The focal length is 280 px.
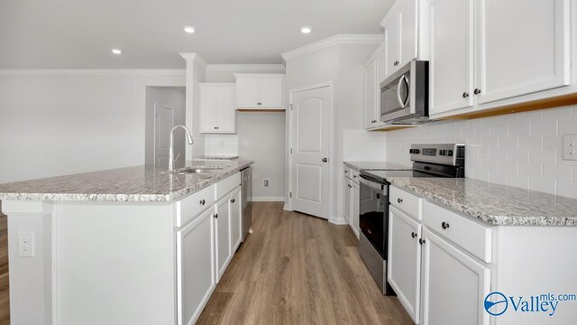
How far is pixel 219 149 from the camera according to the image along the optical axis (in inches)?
210

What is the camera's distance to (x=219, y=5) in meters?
3.08

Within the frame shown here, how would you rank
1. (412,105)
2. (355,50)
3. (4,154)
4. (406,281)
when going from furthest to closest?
1. (4,154)
2. (355,50)
3. (412,105)
4. (406,281)

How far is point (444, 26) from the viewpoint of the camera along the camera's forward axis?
1.72m

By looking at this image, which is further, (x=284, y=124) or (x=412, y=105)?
(x=284, y=124)

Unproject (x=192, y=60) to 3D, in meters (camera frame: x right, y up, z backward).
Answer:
(-1.62, 1.71, -4.69)

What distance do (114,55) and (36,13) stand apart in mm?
1457

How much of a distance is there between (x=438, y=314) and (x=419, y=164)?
61.8 inches

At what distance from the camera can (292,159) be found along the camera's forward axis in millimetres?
4457

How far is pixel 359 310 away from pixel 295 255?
991 millimetres

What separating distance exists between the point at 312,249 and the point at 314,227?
82 centimetres

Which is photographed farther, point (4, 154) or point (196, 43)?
point (4, 154)

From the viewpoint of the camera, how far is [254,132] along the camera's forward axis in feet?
17.6

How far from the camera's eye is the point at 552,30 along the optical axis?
99 cm

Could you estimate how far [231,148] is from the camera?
17.6 ft

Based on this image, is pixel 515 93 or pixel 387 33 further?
pixel 387 33

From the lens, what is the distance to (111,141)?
5.75 metres

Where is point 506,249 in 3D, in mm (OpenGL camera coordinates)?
(718, -287, -918)

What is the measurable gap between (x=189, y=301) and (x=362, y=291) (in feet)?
4.06

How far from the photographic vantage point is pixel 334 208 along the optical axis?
3934mm

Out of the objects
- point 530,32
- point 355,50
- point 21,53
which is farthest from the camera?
point 21,53

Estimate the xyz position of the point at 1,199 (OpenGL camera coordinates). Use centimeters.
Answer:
(-124, -16, -120)

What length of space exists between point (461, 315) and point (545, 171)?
2.71 ft
